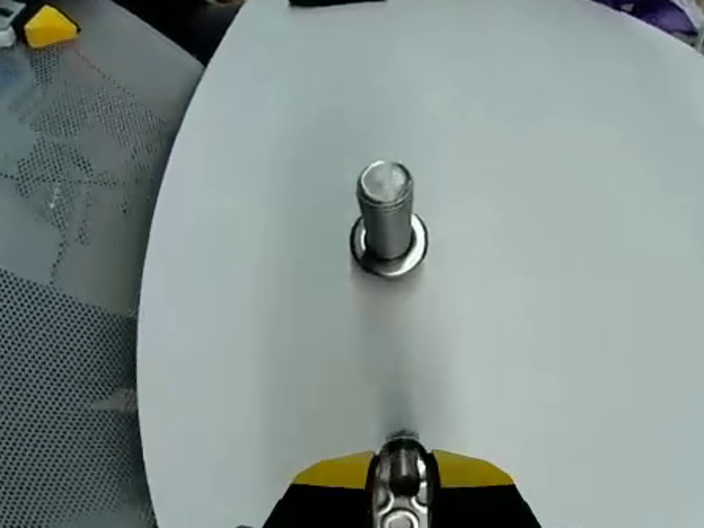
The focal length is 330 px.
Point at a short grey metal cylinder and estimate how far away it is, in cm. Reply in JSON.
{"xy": [385, 192], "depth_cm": 10.4}
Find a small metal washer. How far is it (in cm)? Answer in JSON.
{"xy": [388, 269], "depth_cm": 15.2}
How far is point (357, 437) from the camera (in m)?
0.15
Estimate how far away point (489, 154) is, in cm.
18.3
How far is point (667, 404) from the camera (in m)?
0.15
